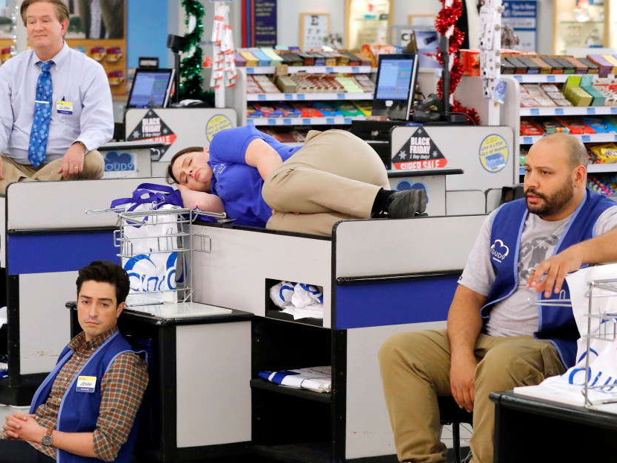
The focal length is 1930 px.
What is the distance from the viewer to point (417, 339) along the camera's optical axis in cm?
544

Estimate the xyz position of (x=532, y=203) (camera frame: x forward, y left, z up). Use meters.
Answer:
(5.21, -0.60, 0.08)

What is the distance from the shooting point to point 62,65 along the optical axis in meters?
9.00

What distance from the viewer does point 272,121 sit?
16199 mm

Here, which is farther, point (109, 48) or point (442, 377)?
point (109, 48)

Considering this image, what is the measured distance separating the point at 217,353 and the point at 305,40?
69.4 feet

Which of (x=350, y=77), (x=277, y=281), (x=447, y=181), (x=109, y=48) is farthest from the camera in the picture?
(x=109, y=48)

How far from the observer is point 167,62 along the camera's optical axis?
26968 millimetres

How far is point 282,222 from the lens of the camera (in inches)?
253

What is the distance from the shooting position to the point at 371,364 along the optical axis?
19.6 ft

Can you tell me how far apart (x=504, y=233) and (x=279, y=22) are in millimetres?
21984

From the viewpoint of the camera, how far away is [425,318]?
6189mm

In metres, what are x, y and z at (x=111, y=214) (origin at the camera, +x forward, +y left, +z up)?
(8.55, 0.87, 0.07)

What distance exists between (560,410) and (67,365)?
2.45m

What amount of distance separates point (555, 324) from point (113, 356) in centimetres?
152

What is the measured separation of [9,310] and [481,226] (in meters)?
2.74

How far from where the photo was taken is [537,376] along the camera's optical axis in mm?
4908

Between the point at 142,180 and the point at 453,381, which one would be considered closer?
the point at 453,381

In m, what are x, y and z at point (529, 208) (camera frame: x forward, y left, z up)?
(5.22, -0.60, 0.06)

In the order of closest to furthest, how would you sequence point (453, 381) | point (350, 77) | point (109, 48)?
point (453, 381) → point (350, 77) → point (109, 48)

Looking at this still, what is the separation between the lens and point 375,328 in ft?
19.6

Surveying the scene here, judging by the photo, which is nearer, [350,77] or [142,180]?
[142,180]

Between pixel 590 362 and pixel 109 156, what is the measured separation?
9.48 m
